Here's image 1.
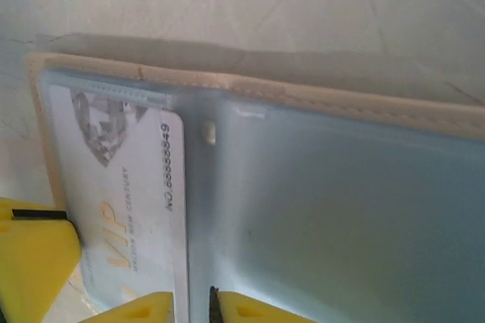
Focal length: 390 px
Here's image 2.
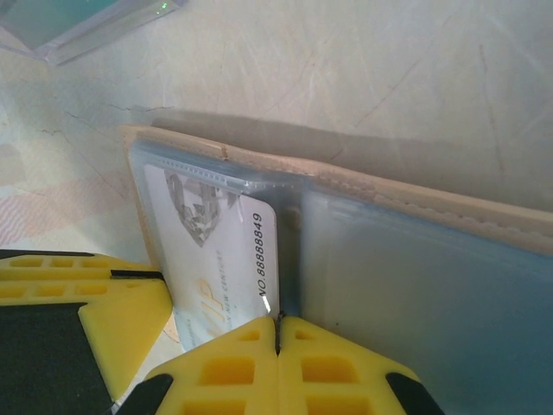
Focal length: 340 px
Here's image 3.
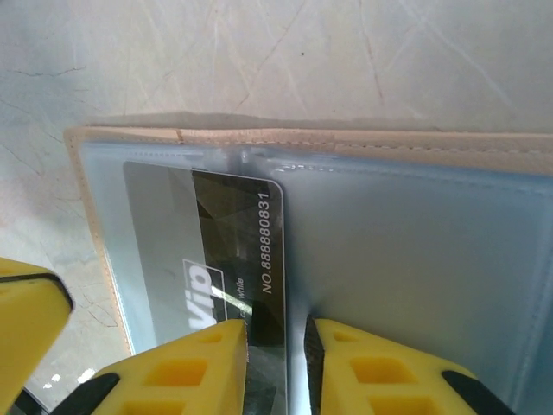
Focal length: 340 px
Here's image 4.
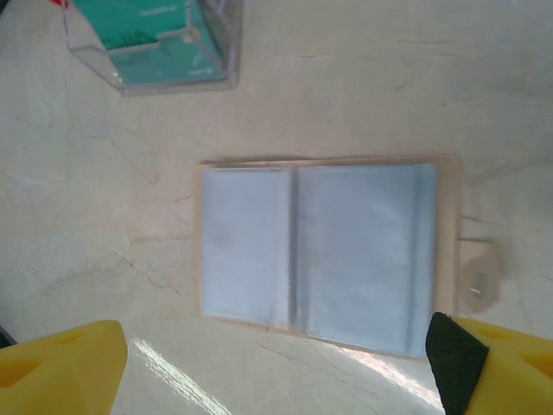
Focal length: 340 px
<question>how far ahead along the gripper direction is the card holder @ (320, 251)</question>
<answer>0.090 m.</answer>
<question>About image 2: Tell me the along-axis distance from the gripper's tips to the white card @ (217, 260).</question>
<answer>0.022 m.</answer>
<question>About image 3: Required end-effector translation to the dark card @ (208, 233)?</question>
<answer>0.019 m to the left, 0.025 m up, 0.013 m forward.</answer>
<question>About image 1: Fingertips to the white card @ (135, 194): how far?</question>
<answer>0.039 m.</answer>
